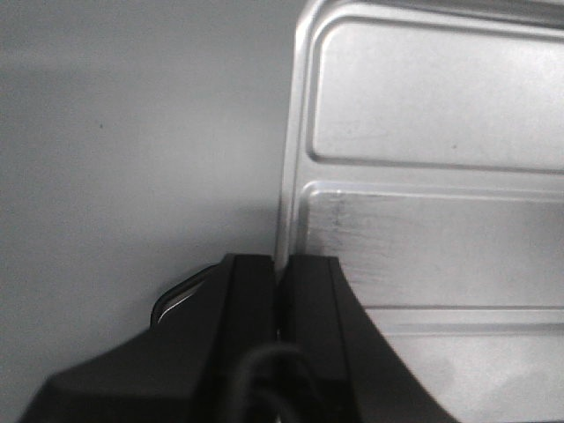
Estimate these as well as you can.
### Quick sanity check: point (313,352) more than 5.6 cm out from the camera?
Yes.

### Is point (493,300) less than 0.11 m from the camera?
No.

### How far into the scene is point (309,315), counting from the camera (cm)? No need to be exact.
About 9 cm.

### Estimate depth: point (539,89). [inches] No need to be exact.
About 5 in.

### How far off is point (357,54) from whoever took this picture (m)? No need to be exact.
About 0.13 m.

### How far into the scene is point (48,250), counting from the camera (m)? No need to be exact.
About 0.91 m.

